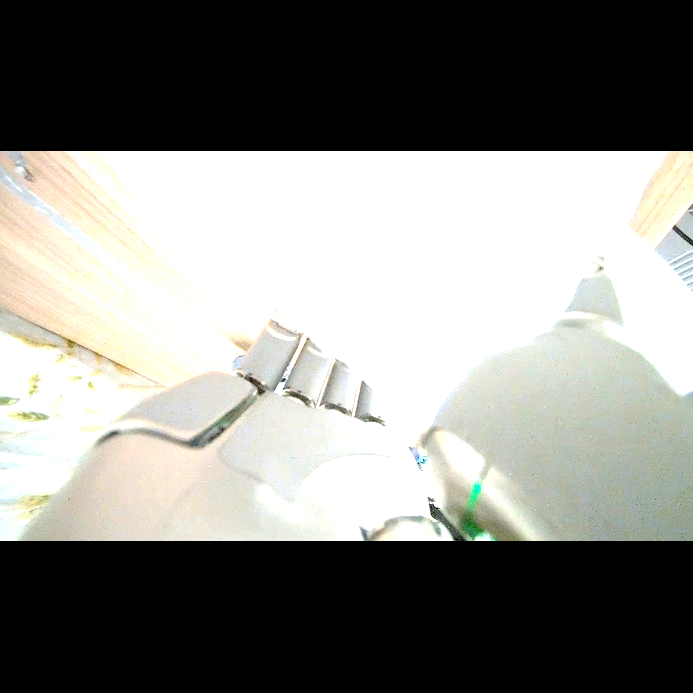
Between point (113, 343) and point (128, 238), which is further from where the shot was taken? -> point (113, 343)
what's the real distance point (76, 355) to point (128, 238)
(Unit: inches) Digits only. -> 12.4
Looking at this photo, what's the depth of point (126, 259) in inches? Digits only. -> 9.3
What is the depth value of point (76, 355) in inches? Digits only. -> 15.3
